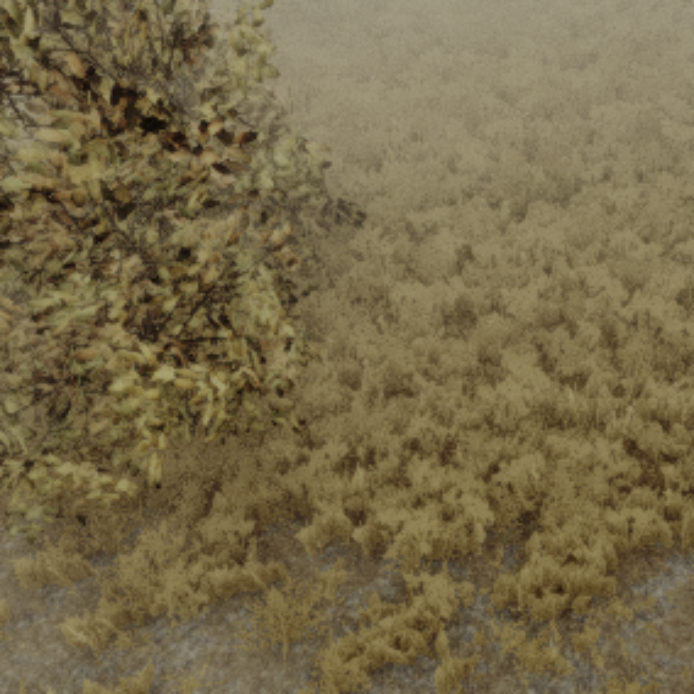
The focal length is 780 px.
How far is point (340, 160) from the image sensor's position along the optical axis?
11.6 meters

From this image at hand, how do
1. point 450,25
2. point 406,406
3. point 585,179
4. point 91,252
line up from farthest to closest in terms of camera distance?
point 450,25
point 585,179
point 406,406
point 91,252

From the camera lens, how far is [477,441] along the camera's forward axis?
24.4 feet

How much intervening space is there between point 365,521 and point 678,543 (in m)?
2.78

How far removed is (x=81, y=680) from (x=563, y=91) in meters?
10.6

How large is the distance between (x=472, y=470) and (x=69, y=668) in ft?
11.6

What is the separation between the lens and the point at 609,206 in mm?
10402

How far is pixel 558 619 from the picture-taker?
6.21 metres

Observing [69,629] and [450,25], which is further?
[450,25]

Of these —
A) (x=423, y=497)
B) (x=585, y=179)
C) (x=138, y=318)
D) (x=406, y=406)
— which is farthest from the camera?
(x=585, y=179)

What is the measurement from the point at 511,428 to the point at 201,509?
301 centimetres

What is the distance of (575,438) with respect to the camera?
7548mm

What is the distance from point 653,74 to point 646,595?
10409 mm

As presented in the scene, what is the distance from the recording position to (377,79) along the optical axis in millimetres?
13884

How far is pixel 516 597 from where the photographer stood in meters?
6.38

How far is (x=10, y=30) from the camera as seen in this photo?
11.6 feet

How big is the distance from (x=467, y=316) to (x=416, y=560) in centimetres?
359

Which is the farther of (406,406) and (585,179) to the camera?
(585,179)

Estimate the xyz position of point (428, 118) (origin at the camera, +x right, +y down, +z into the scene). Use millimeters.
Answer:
(1383, -3733, 12442)

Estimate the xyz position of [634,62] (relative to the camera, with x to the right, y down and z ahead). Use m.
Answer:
(5.34, -5.31, 13.45)

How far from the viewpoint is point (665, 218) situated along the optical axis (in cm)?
950

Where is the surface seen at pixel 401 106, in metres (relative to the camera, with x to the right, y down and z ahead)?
(1.00, -4.13, 13.13)
